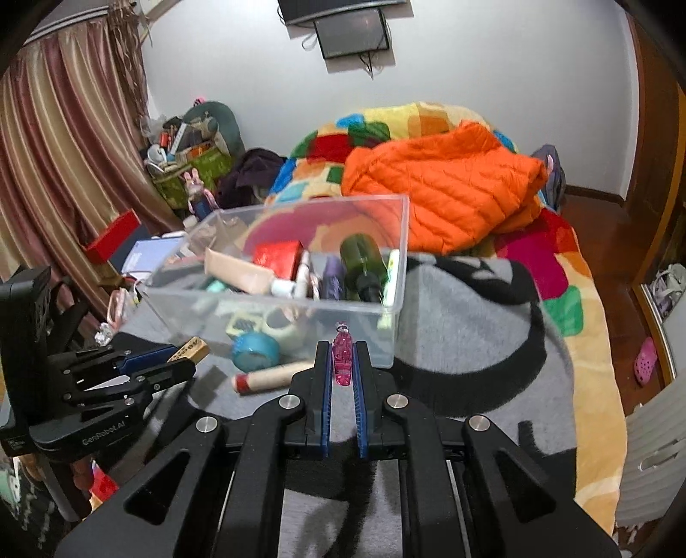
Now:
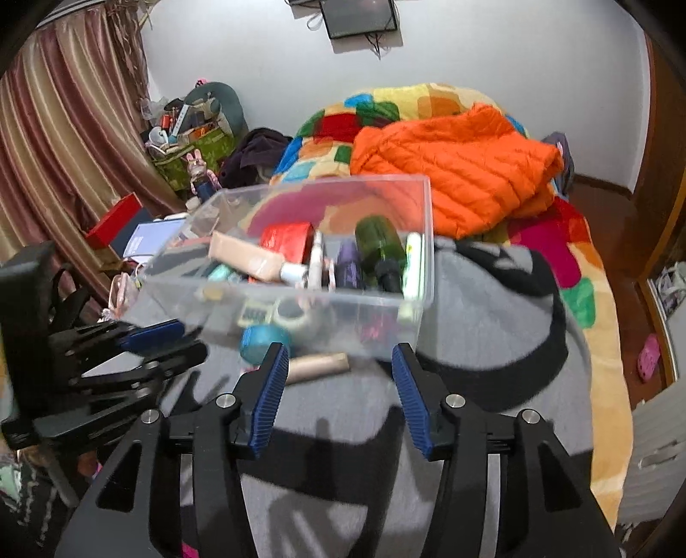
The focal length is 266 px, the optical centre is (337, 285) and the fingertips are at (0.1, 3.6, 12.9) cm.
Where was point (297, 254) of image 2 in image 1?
[286, 270]
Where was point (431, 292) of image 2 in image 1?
[401, 301]
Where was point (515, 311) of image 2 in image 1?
[493, 319]
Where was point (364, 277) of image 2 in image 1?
[346, 291]
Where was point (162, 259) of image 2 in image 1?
[160, 275]
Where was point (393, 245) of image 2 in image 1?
[374, 261]
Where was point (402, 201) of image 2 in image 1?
[389, 219]
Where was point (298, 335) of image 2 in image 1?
[285, 343]
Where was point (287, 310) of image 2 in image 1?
[274, 320]
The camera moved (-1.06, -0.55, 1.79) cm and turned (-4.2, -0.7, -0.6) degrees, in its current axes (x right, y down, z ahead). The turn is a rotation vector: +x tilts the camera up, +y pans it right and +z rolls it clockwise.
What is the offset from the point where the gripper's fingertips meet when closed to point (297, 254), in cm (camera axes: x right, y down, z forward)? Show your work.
In image 1: (286, 270)
Lens distortion: small
Without the rotation = (286, 270) rotated by (4.2, 0.7, 0.6) degrees = (289, 250)
Shift in x = 289 - 297 = -8 px, too small to triangulate
Depth by eye: about 26.9 cm
Right of the camera = (x - centre x) * depth / focal length = (297 - 337) * 26.9 / 266 = -4.0 cm
Down from the camera = (y - centre y) * depth / focal length = (254 - 285) * 26.9 / 266 = -3.1 cm
From the fingertips = (right, down, depth) - fingertips = (-4.0, -3.1, 26.9) - (0.1, 3.6, 12.9) = (-4.1, -6.7, 14.0) cm
Between the fingers? no
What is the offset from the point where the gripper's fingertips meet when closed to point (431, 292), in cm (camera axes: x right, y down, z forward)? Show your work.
In image 1: (401, 301)
Lens distortion: too large to triangulate
Depth by eye: about 13.5 cm
Right of the camera: about 5.0 cm
Down from the camera: about 0.4 cm
From the fingertips = (right, down, depth) - fingertips = (5.0, 0.4, 13.5) - (0.1, 3.6, 12.9) = (4.9, -3.2, 0.6) cm
Between the fingers? no
